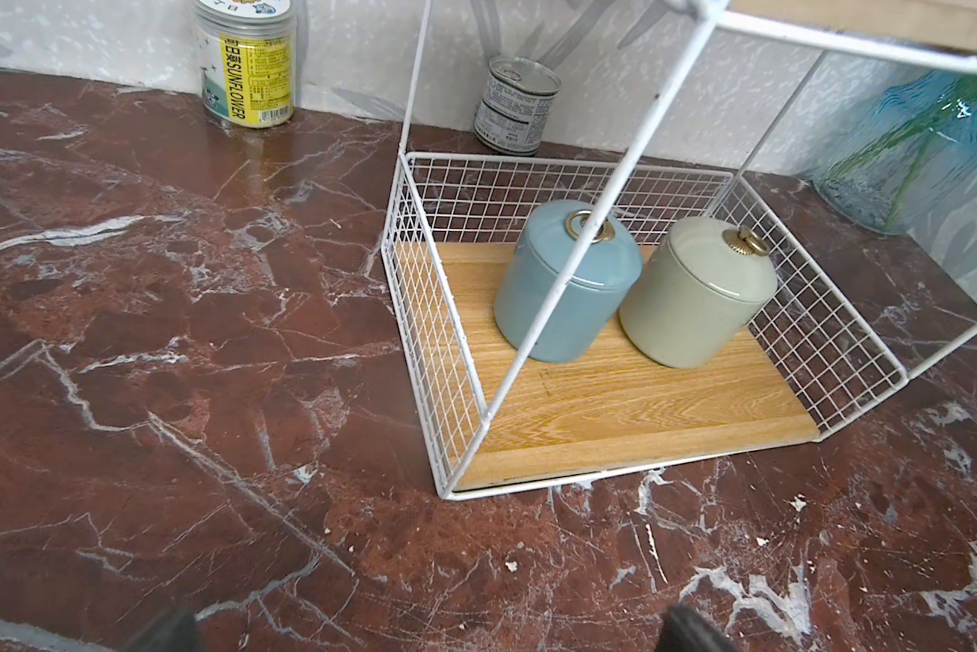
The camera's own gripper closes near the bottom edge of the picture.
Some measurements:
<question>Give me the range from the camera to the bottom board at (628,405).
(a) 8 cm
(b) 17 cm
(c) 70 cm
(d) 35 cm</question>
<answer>(d)</answer>
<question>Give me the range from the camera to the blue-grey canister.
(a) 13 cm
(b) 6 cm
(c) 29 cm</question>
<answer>(c)</answer>
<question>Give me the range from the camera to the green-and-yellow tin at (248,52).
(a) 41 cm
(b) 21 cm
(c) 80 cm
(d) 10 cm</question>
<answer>(a)</answer>
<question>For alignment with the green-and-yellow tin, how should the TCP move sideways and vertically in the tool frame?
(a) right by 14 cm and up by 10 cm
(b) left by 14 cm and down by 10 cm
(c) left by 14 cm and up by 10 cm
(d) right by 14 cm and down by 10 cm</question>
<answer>(c)</answer>
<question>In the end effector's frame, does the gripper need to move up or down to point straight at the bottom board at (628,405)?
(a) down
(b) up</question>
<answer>(a)</answer>
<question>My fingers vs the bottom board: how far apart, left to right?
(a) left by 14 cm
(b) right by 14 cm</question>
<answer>(b)</answer>
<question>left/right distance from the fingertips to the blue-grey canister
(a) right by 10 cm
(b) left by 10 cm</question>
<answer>(a)</answer>
